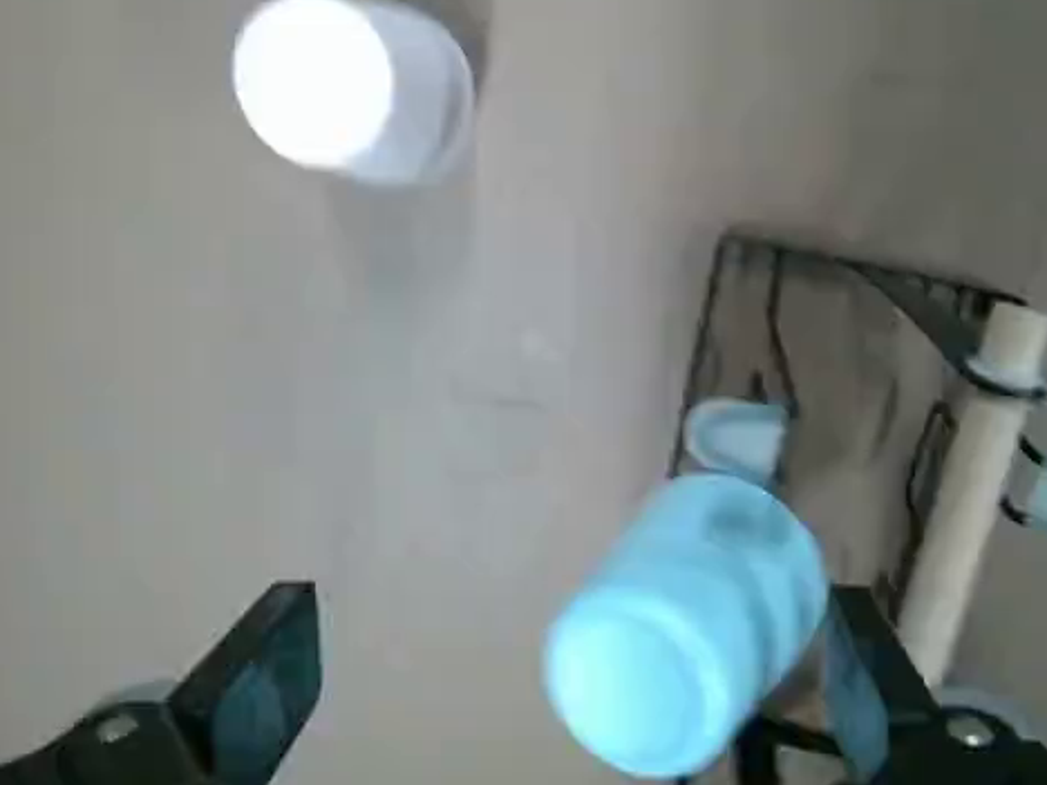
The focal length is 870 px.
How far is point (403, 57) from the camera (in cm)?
30.6
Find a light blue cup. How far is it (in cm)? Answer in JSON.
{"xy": [701, 607], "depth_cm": 18.5}
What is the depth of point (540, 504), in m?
0.401
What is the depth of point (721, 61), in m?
0.360
